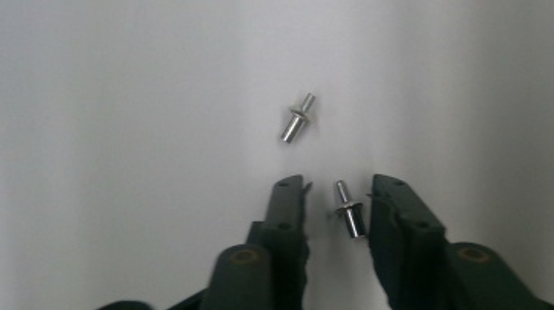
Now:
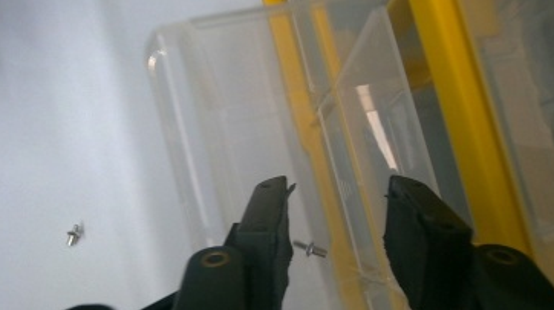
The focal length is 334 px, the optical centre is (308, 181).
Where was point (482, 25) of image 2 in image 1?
out of view
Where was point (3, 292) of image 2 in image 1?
[134, 220]
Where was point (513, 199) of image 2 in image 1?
moved
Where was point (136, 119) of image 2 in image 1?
out of view
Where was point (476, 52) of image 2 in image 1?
out of view
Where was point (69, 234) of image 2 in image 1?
[283, 119]
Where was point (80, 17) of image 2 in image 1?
out of view
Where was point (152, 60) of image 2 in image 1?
out of view
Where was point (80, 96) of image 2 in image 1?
out of view
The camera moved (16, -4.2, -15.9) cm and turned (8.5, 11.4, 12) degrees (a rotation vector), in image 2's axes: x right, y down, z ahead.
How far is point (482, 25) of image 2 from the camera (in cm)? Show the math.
In image 1: out of view, so can't triangulate
Estimated depth ≈ 9.3 cm
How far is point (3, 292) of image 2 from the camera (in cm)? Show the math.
In image 1: (134, 220)
Lens distortion: small
Corrected for the turn = (134, 220) rotated by (-8.5, -11.4, -12) degrees = (50, 331)
Shift in x = 50 - 3 = 47 px
Pixels from centre = 50 - 308 = -258 px
Depth = (focal length × move right - pixels from centre × move ahead) / shift = (334 × 16 - (-258) × (-15.9)) / 47 = (5344 - 4102.2) / 47 = 1241.8 / 47 = 26.4 cm
